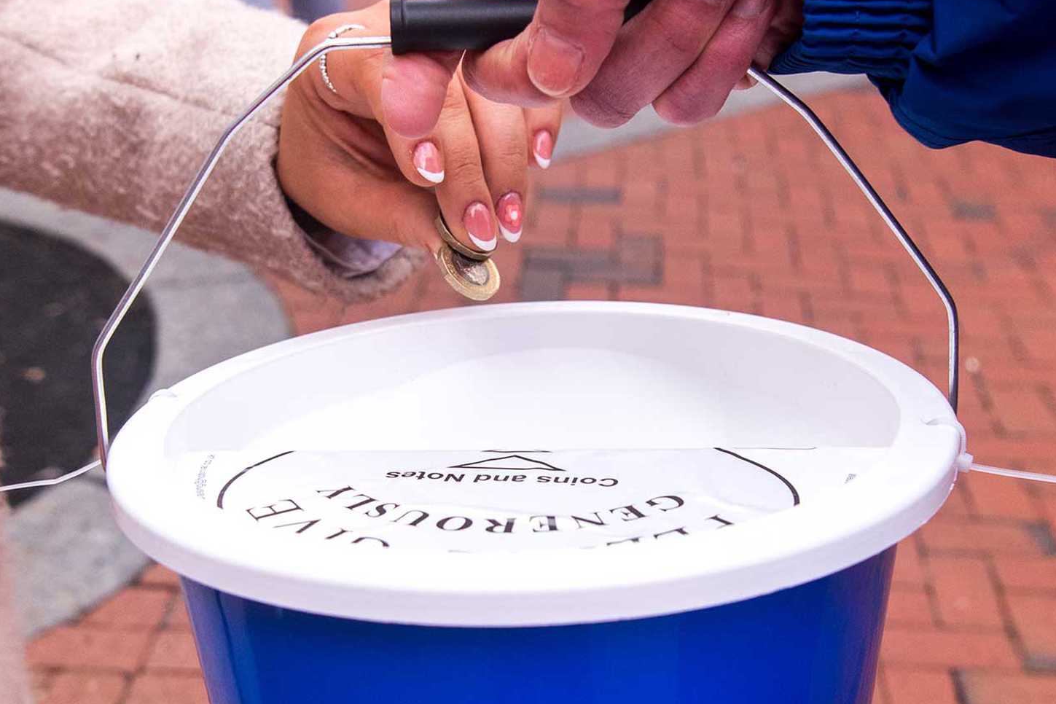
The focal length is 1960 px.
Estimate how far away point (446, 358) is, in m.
0.628
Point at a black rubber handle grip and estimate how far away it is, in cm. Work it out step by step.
Pixel: (464, 20)
Edge pixels: (388, 30), (646, 3)
Size in the image = √((646 − 388)² + (30 − 3)²) = 259 px
Real size ≈ 7.2 cm
Distance from the camera = focal length × real size / size in the image = 1960 × 7.2 / 259 = 54.5 cm
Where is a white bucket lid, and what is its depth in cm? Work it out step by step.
Pixel: (533, 466)
Edge pixels: (114, 480), (958, 446)
Size in the image = √((958 − 114)² + (480 − 446)²) = 845 px
Real size ≈ 23.7 cm
Distance from the camera = focal length × real size / size in the image = 1960 × 23.7 / 845 = 55.0 cm
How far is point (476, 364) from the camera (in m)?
0.626
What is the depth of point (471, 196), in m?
0.612
